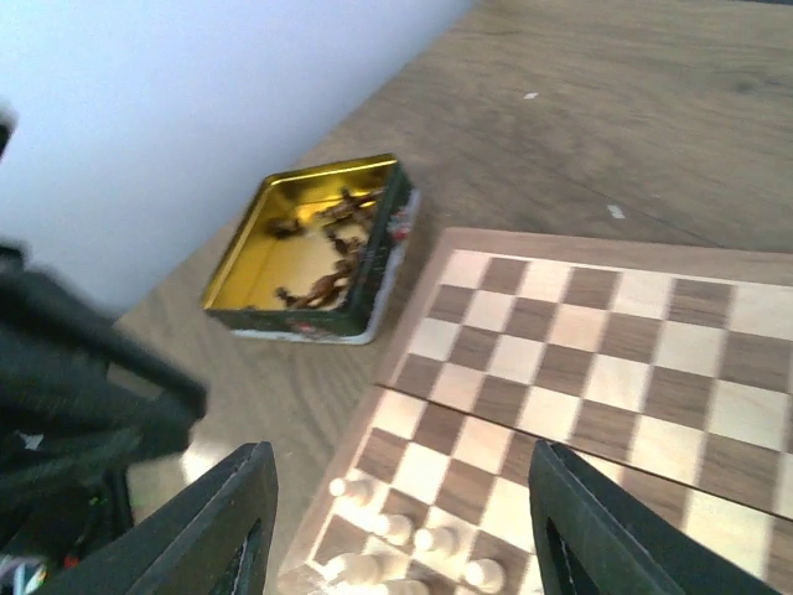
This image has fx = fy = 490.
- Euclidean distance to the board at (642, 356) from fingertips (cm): 22.8
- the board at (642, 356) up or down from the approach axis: down
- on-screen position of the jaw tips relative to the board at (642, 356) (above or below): below
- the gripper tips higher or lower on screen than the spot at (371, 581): higher
